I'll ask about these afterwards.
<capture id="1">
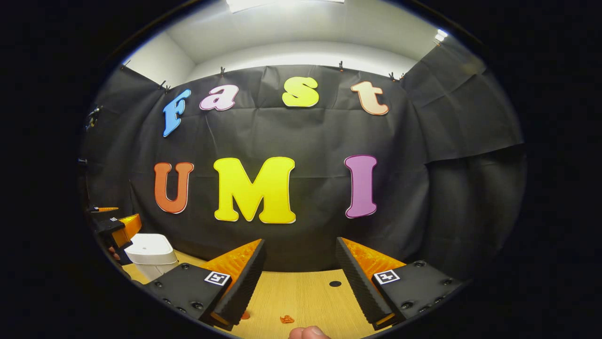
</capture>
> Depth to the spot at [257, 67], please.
~69.4 centimeters
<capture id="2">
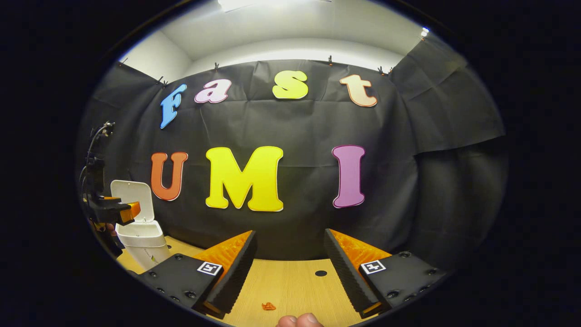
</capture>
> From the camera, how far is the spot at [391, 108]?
~68.3 centimeters
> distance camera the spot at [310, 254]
~57.5 centimeters
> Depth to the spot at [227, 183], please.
~54.8 centimeters
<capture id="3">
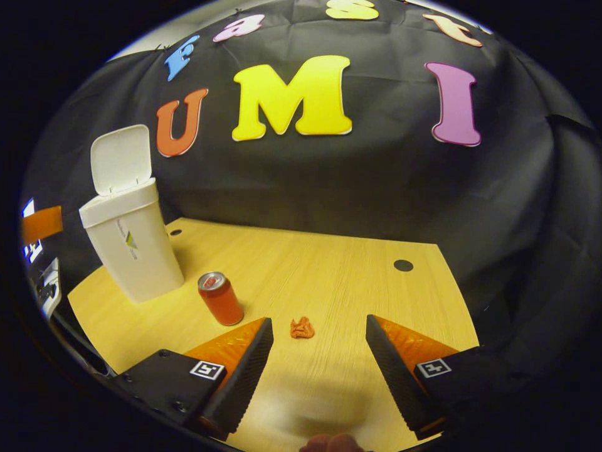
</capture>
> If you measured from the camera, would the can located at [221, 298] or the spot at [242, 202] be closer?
the can located at [221, 298]
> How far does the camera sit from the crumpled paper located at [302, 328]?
~31.6 centimeters
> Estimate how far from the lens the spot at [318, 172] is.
~51.1 centimeters
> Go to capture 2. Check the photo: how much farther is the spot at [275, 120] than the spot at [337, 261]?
~53.6 centimeters
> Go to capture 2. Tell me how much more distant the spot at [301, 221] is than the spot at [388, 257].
~48.2 centimeters
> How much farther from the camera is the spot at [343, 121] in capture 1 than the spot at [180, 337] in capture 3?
39.9 centimeters
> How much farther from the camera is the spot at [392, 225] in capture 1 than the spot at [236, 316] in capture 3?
26.9 centimeters
